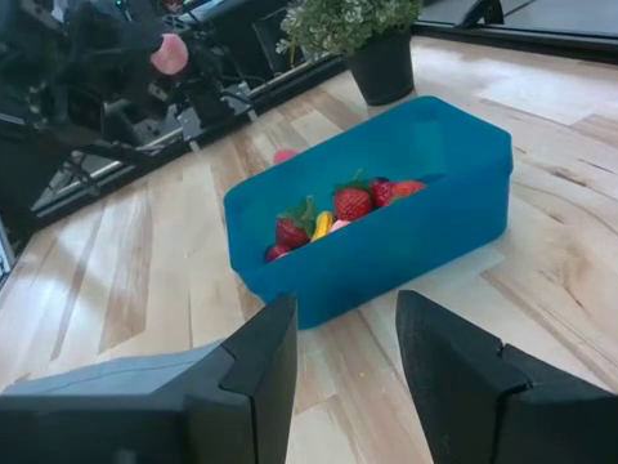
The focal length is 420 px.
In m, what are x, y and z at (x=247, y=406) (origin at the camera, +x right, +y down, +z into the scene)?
(-0.008, 0.023, 0.055)

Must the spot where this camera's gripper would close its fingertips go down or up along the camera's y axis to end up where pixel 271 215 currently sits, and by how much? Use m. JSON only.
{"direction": "up", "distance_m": 0.033}

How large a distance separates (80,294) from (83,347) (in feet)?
0.329

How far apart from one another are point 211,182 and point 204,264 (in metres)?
0.186

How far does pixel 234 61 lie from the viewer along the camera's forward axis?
104.5cm

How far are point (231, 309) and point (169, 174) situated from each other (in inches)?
15.25

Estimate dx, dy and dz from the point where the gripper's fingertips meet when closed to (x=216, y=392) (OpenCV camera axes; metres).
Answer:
(-0.023, 0.003, -0.052)

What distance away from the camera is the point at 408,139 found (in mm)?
356

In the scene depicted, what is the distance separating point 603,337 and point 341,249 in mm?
140

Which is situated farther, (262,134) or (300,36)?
(262,134)

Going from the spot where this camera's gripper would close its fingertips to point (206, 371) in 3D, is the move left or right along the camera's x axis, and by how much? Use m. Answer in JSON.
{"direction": "left", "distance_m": 0.026}

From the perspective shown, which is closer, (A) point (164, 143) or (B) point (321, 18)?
(B) point (321, 18)

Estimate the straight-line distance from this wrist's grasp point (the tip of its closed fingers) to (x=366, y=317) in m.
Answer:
0.171

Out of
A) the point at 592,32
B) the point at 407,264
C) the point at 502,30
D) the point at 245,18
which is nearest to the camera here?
the point at 407,264

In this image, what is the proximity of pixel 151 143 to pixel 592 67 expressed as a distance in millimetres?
663

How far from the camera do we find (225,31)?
3.325 feet

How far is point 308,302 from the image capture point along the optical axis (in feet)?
0.876

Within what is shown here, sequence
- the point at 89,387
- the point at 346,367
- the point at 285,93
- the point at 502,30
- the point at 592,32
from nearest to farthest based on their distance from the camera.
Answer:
1. the point at 346,367
2. the point at 89,387
3. the point at 592,32
4. the point at 502,30
5. the point at 285,93

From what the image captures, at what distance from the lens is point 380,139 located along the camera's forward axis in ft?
1.154

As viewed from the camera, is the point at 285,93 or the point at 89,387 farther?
the point at 285,93

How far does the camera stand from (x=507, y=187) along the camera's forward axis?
25.7cm

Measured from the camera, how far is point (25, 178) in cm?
66.5

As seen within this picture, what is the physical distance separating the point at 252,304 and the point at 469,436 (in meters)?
0.271

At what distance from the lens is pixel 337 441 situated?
21.6 centimetres

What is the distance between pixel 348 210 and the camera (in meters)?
0.332

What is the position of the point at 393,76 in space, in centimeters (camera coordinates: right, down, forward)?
(10.2, -18.8, 50.5)

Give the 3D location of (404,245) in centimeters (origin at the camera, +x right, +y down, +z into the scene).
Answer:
(6.0, 0.8, 26.1)
